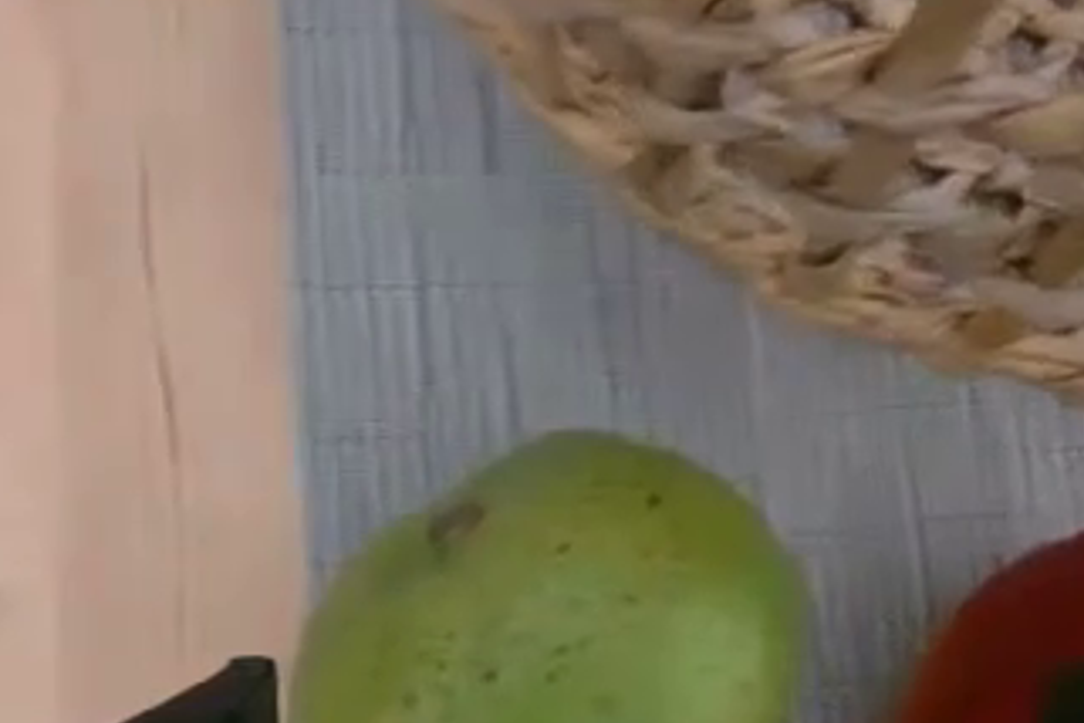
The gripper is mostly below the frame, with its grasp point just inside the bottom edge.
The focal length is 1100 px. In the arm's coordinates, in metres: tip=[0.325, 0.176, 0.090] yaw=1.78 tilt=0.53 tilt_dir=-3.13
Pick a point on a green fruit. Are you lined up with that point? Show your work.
Green fruit: at (552, 643)
Where the gripper would land: (631, 697)
Error right in the picture ≈ -0.011 m
Error up in the picture ≈ 0.007 m
Picture right, in the arm's axes = (cos(yaw), sin(yaw)) = (cos(1.78), sin(1.78)) = (-0.208, 0.978)
Picture up, in the arm's axes = (-sin(yaw), cos(yaw)) = (-0.978, -0.208)
Move = error right × picture right + error up × picture up = -0.011 × (-0.208, 0.978) + 0.007 × (-0.978, -0.208) = (-0.005, -0.012) m
New position = tip + move = (0.325, 0.176) + (-0.005, -0.012) = (0.320, 0.164) m
Distance to move = √((-0.005)² + (-0.012)²) = 0.013 m
Lined up (within 0.02 m)? 0.013 < 0.02, so yes
